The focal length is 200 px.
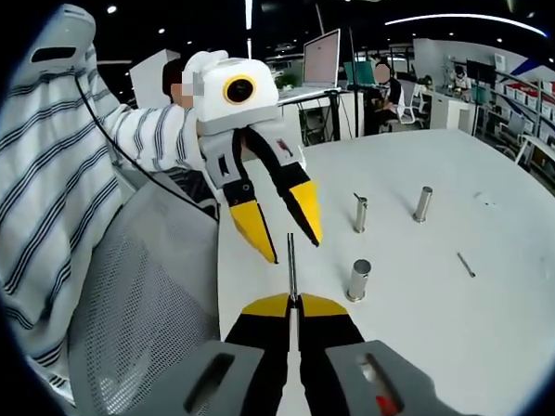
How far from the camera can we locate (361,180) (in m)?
0.422

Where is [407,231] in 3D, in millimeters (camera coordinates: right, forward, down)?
(219, 278, 40)

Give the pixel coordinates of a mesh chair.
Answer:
(150, 296)

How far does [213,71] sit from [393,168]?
47.5 centimetres

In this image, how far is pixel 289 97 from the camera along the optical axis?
0.612 metres

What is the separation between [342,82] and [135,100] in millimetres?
4319

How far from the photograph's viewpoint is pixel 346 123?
1905mm

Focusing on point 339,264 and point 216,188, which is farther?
point 339,264

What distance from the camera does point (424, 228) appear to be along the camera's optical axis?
0.893 feet

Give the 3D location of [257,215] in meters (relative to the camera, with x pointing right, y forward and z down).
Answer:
(-0.014, 0.137, 0.006)

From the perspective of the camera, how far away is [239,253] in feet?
1.042

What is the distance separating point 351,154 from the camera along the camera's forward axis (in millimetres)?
536

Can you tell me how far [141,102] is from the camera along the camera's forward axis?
3011mm

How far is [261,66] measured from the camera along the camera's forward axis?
133 millimetres

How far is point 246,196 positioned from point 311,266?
0.176 metres

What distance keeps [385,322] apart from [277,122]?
0.257 metres

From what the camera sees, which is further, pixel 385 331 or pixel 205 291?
pixel 205 291

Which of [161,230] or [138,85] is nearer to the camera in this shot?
[161,230]
